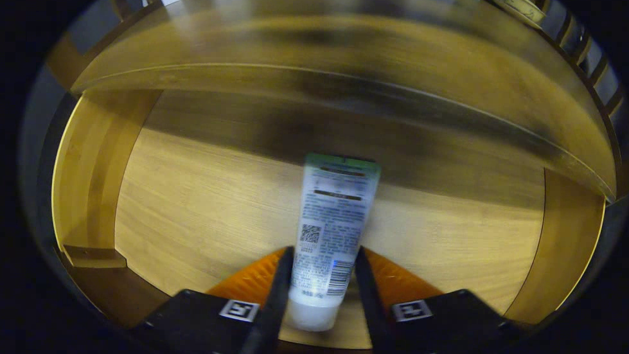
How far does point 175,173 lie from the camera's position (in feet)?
0.553

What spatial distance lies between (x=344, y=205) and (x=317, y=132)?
0.278 feet

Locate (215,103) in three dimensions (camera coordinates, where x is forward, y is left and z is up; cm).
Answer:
(18.0, 9.9, 8.1)

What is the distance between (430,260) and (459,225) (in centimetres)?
4.4

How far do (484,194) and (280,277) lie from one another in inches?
7.59

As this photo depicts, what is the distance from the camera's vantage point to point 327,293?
0.113 meters

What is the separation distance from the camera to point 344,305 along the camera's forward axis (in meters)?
0.144

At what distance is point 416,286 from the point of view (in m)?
0.084

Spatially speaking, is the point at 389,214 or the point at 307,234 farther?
the point at 389,214

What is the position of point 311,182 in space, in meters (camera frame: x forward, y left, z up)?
(0.116, 0.002, -0.004)

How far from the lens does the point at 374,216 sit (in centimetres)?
15.5

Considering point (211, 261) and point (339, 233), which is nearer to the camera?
point (339, 233)

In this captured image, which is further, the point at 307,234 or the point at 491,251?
the point at 491,251

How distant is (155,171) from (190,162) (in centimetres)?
5.1

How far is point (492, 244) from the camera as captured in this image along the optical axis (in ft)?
0.467

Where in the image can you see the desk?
[324, 31]

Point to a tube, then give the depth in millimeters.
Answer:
(333, 230), 112 millimeters

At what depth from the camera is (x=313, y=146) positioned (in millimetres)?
168

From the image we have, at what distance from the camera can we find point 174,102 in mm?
185

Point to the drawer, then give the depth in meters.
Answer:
(183, 218), 0.160 meters
